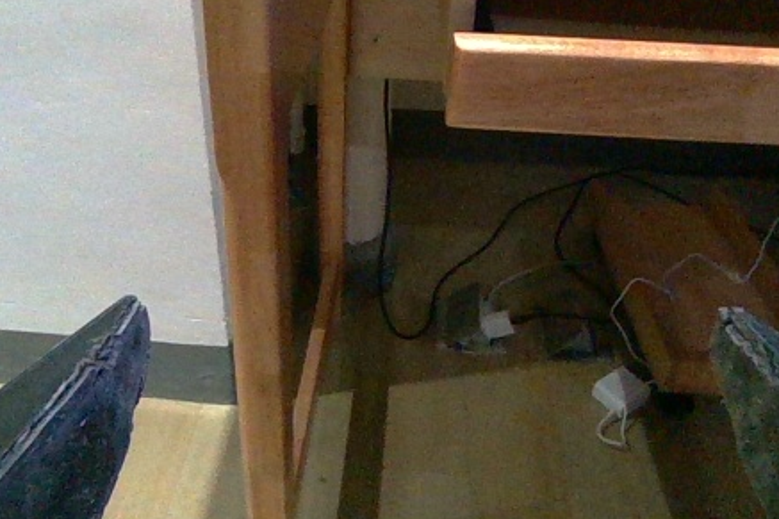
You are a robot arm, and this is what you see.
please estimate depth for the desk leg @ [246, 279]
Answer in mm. 474 mm
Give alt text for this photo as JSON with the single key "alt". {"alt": "Loose cables on the floor beneath wooden furniture, seen between two gripper fingers"}
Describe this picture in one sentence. Brown wooden furniture stands over a sunlit floor with black and white cables and small white boxy items, and two dark, worn gripper fingers show at the lower edges.
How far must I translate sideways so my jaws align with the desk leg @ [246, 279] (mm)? 88 mm to the left
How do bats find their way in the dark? Many bats make high-pitched calls and listen for the echoes.
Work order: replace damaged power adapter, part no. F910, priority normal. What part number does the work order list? F910
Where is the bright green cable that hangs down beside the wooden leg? That cable is black, not green.
